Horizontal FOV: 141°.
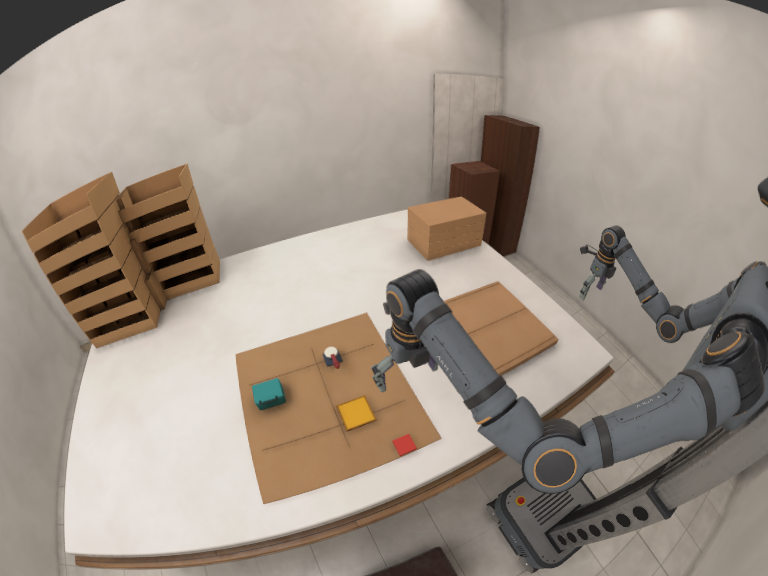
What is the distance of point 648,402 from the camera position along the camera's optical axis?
292mm

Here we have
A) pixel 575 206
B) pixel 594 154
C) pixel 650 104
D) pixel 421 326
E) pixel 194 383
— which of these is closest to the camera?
pixel 421 326

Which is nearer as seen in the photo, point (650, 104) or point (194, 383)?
point (194, 383)

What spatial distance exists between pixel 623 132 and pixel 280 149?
7.641 ft

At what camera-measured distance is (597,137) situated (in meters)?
1.642

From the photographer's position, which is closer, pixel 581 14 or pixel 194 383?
pixel 194 383

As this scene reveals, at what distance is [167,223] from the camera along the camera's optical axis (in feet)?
3.820

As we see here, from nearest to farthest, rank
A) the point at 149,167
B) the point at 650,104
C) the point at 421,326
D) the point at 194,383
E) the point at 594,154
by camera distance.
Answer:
the point at 421,326, the point at 194,383, the point at 650,104, the point at 149,167, the point at 594,154

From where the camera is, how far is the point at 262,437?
0.852 m

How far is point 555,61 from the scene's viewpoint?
165.3cm

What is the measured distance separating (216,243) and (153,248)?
967 millimetres

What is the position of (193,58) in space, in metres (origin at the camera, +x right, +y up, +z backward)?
(-1.174, 1.414, -1.307)

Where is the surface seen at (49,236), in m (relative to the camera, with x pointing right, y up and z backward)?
(-1.360, 0.209, -0.733)

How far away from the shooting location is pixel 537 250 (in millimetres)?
2604

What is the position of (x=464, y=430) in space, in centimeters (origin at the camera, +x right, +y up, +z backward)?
(24.5, -43.4, -86.5)

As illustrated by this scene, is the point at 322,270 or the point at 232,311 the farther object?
the point at 322,270

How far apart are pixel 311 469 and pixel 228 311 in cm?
83.2

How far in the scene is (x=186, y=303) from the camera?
1351 mm

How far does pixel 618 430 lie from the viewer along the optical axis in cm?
28.7

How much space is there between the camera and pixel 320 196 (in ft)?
7.510

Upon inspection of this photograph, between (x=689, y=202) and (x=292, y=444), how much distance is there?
2.318 m

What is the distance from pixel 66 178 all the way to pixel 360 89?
2.221 m

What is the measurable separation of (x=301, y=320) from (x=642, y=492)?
52.40 inches
